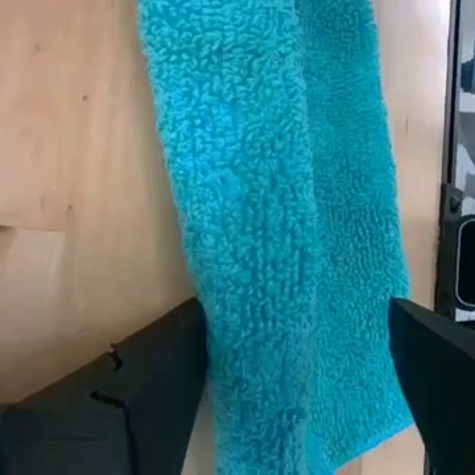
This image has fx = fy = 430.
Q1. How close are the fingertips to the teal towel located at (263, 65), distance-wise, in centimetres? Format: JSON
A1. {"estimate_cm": 6.0}

